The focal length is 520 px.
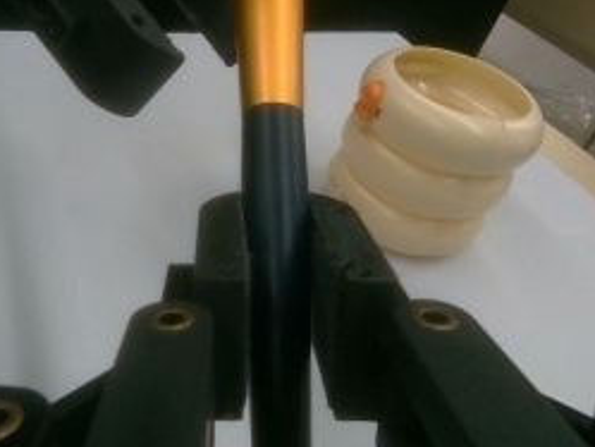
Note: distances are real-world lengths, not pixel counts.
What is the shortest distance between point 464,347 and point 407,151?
0.232m

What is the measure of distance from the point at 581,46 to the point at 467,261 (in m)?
1.570

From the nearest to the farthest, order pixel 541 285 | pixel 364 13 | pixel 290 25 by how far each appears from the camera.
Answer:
pixel 290 25, pixel 541 285, pixel 364 13

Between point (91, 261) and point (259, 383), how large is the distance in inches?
8.20

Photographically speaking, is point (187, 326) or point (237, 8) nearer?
point (187, 326)

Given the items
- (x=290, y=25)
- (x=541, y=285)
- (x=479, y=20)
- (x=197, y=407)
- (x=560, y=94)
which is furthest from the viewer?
(x=560, y=94)

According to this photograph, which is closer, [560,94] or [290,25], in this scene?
[290,25]

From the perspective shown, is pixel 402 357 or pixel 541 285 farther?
pixel 541 285

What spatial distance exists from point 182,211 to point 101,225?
50mm

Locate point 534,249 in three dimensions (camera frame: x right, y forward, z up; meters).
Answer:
(0.157, 0.377, -0.017)

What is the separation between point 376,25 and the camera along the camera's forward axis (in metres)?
1.113

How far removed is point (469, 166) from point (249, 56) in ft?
0.694

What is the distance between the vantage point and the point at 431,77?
1.126ft

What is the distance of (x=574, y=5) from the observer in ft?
5.310

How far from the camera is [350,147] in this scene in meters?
0.315

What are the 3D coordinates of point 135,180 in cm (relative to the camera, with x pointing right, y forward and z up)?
(-10.3, 32.0, 2.7)

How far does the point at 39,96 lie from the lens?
0.353 meters

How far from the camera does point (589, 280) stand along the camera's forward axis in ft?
1.205

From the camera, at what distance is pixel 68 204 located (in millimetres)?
290

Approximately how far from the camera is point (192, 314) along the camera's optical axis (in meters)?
0.065

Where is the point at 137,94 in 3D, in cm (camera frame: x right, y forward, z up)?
(-3.4, 10.6, 2.8)

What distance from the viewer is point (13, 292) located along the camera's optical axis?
0.240 m

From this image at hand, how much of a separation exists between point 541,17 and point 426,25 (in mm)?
745
